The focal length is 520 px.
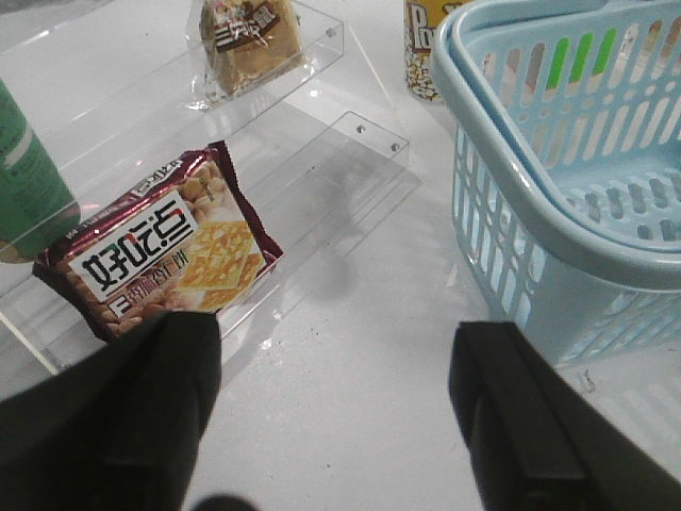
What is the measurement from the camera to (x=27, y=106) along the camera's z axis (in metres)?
0.615

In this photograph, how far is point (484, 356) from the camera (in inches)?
3.82

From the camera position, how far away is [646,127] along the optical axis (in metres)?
0.478

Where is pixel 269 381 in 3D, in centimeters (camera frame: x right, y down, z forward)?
(-5.3, 11.2, 39.1)

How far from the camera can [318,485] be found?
34.5 cm

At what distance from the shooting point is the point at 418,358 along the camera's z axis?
15.63 inches

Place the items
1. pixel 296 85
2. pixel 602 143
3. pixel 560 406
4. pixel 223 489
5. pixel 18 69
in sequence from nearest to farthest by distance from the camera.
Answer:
pixel 560 406 < pixel 223 489 < pixel 296 85 < pixel 602 143 < pixel 18 69

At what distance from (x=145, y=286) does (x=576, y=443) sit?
32.0 centimetres

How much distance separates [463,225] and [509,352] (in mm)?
341

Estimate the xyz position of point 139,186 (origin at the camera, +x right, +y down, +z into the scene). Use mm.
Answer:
(-137, -30, 355)

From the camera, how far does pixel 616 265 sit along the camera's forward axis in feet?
0.751

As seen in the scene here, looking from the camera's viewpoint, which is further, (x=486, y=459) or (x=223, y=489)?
(x=223, y=489)

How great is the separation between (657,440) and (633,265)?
0.198 meters

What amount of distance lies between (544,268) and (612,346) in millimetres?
141

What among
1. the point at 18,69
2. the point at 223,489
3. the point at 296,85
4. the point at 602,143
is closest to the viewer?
the point at 223,489

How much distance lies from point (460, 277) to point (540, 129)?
14.6 centimetres

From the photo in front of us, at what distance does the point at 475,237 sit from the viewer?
1.354 feet

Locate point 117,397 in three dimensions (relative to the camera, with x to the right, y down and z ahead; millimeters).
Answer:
(-35, 26, 82)

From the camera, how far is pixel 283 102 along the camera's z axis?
0.600 metres

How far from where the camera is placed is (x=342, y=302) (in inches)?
16.96

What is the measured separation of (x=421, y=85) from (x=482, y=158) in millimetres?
311

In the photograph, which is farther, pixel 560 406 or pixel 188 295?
pixel 188 295

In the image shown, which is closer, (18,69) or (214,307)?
(214,307)
